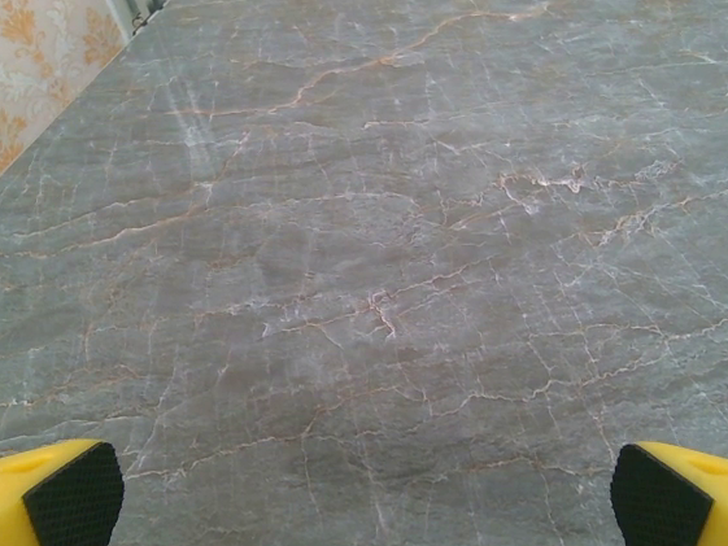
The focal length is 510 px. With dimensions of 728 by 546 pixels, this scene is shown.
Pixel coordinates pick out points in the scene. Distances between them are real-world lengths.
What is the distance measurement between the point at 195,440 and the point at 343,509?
0.056 meters

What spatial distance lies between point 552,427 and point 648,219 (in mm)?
107

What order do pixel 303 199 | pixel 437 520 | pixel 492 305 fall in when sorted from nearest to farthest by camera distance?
pixel 437 520 < pixel 492 305 < pixel 303 199

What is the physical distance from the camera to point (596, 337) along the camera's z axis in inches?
7.19

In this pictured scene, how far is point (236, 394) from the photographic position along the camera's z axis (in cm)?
18.1

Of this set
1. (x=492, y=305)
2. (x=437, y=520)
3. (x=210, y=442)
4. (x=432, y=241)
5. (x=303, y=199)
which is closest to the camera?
(x=437, y=520)

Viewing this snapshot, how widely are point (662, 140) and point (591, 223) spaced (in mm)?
72

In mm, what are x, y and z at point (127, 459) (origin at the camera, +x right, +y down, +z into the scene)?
(-79, 63, 169)

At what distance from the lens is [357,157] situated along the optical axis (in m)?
0.260

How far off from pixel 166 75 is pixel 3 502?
318 mm

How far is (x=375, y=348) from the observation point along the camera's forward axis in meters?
0.188

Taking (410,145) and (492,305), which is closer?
(492,305)

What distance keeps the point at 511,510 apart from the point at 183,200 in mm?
198

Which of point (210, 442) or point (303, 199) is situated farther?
point (303, 199)

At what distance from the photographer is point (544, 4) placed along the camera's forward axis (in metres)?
0.347

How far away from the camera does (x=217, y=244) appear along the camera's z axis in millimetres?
229

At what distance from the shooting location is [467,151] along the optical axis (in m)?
0.255

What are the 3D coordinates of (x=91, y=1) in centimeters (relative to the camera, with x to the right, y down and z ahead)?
(-22.2, -22.1, 41.2)

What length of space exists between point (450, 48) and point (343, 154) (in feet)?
0.391

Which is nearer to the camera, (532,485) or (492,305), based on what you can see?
(532,485)

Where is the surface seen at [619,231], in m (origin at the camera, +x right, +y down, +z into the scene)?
(0.107, -0.017, 0.213)

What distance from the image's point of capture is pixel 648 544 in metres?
0.084

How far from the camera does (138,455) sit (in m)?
0.169
